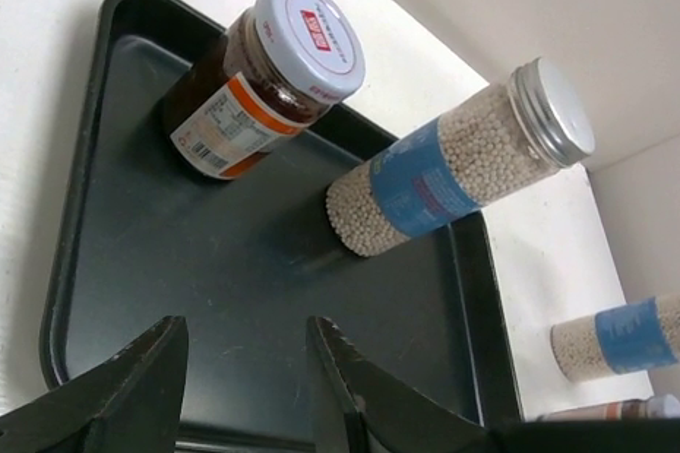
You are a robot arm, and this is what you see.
the jar located at 288,60 est. width: 57 mm
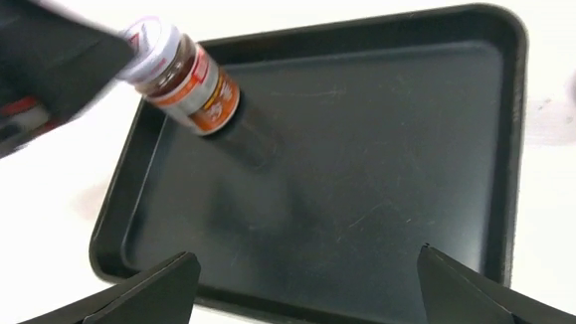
the bottle located at 171,71 est. width: 60 mm
